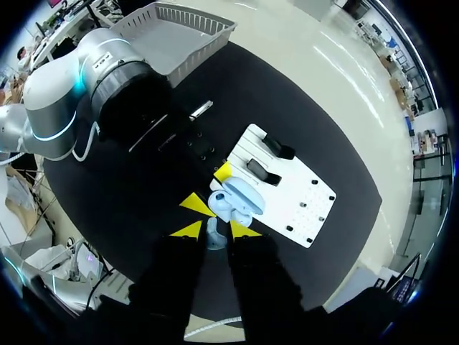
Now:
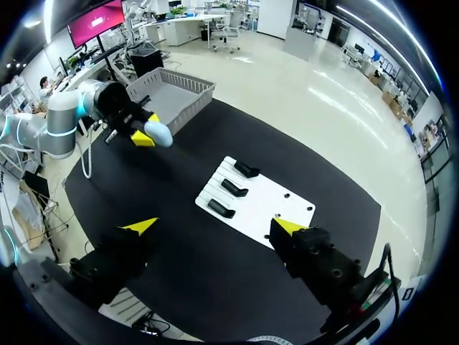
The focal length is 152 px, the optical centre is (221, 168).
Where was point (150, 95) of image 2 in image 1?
[141, 35]
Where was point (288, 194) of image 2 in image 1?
[316, 180]
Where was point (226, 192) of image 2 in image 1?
[252, 176]
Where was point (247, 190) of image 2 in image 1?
[279, 178]
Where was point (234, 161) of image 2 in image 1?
[264, 133]
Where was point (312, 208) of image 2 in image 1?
[333, 197]
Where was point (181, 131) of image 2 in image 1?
[184, 79]
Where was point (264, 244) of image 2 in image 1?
[285, 236]
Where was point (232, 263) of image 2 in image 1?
hidden
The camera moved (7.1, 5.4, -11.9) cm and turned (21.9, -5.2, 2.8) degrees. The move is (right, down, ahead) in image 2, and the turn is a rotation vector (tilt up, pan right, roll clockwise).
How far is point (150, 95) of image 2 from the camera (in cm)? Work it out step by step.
Match in image 1: (141, 35)
Lens distortion: too large to triangulate
Depth ≈ 55.9 cm
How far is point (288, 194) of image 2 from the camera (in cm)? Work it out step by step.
Match in image 1: (316, 180)
Lens distortion: too large to triangulate
Depth ≈ 36.6 cm
